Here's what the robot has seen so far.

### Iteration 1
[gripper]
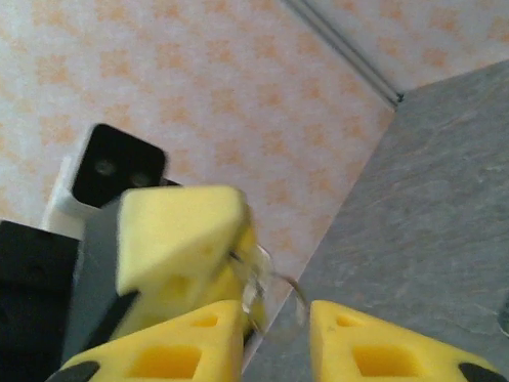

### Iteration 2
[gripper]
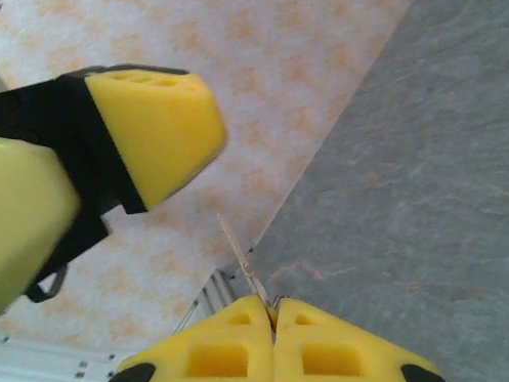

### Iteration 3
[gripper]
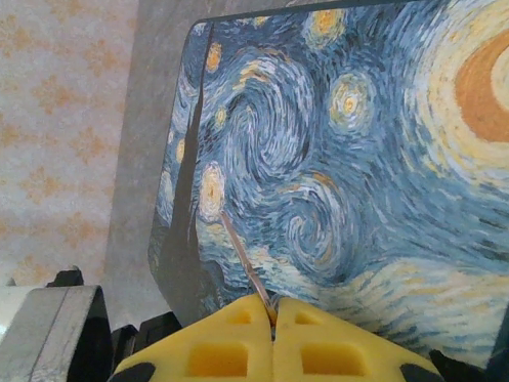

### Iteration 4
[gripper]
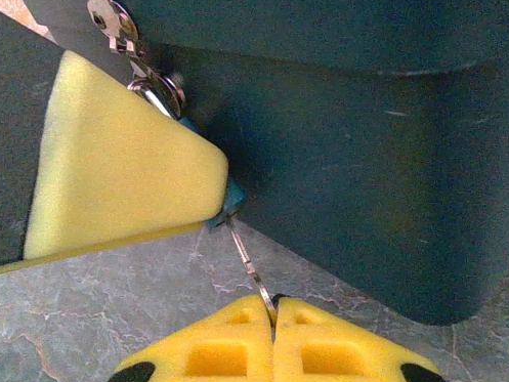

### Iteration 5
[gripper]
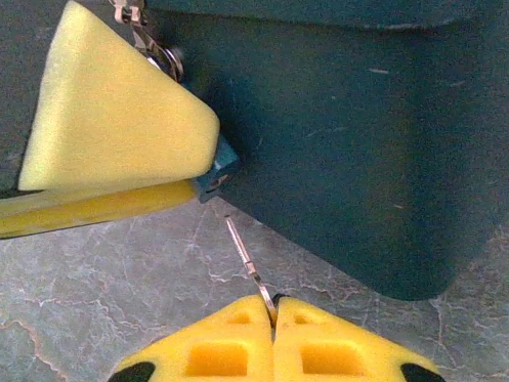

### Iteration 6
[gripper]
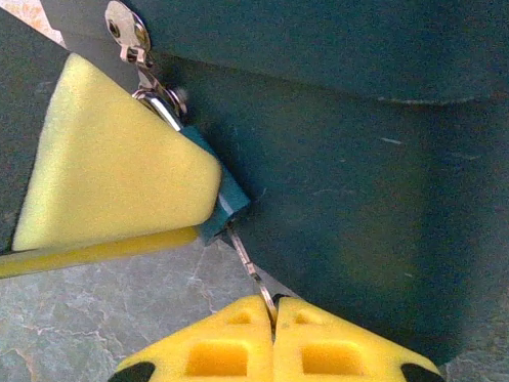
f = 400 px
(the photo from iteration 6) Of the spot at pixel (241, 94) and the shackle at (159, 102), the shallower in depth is the spot at pixel (241, 94).
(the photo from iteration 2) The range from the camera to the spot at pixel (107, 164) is 168 mm.
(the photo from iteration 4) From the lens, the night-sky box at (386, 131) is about 58 mm away.
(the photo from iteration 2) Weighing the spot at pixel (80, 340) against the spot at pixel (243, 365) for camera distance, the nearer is the spot at pixel (243, 365).
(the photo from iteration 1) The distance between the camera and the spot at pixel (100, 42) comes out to 671 mm.
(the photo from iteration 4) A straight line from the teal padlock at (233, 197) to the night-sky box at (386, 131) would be 43 mm long.
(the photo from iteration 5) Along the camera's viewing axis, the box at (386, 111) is 61 mm out.
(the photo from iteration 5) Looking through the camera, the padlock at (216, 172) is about 95 mm away.
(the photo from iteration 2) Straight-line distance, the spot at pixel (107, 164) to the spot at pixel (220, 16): 568 mm.
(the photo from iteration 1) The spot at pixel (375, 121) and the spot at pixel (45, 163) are 640 mm apart.
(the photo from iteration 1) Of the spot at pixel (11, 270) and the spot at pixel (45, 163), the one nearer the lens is the spot at pixel (11, 270).
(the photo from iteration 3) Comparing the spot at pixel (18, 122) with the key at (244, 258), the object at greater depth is the spot at pixel (18, 122).
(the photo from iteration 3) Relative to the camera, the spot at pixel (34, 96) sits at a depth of 616 mm.
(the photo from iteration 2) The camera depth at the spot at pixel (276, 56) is 708 mm.
